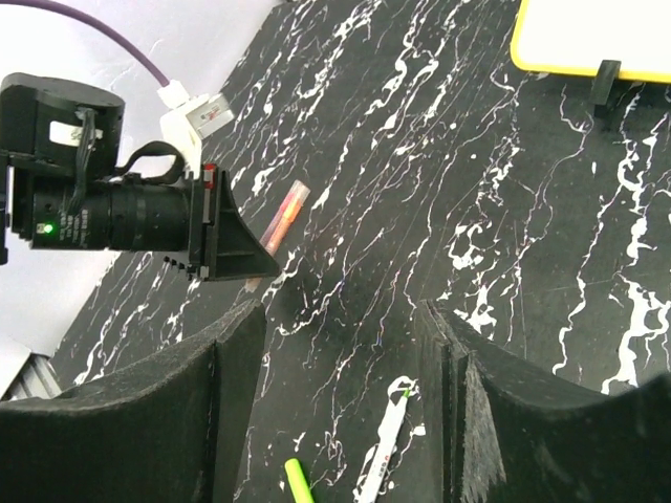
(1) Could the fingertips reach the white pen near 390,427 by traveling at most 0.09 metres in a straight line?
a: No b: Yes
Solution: a
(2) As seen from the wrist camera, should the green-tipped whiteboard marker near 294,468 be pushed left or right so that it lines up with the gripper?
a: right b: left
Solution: a
